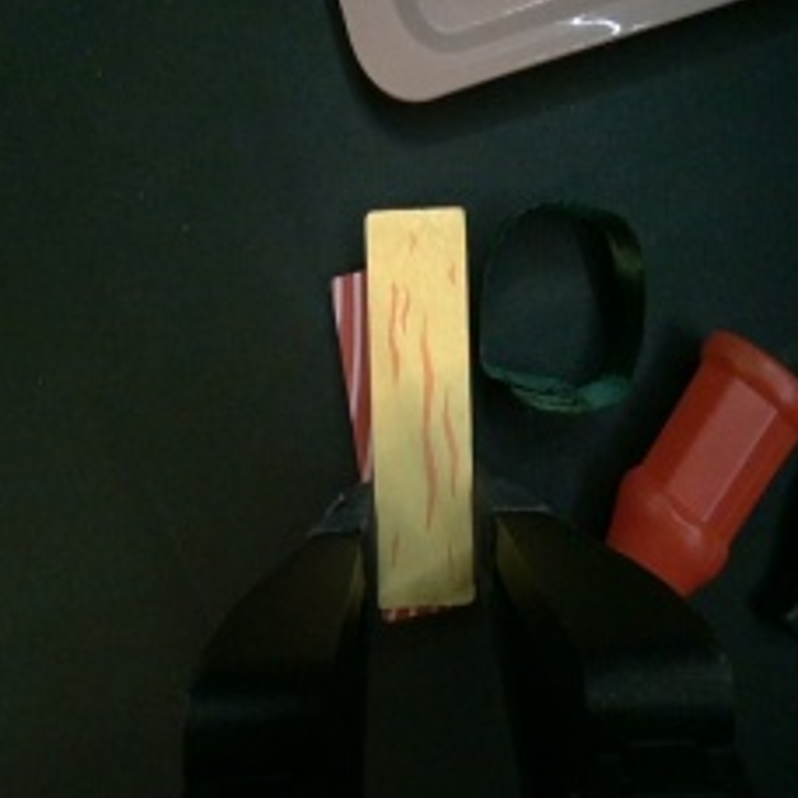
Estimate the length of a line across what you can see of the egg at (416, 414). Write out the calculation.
Real size ≈ 2.3 cm
Endpoints: (371, 415), (469, 413)
Size in the image = √((469 − 371)² + (415 − 413)²) = 98 px
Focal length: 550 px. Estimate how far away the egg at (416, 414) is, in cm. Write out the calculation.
Distance = focal length × real size ÷ size in the image = 550 × 2.3 ÷ 98 = 12.9 cm
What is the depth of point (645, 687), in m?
0.07
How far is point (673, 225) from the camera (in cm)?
15.0
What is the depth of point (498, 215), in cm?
15.1
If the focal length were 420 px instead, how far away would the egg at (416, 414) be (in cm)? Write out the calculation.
Distance = focal length × real size ÷ size in the image = 420 × 2.3 ÷ 98 = 9.9 cm
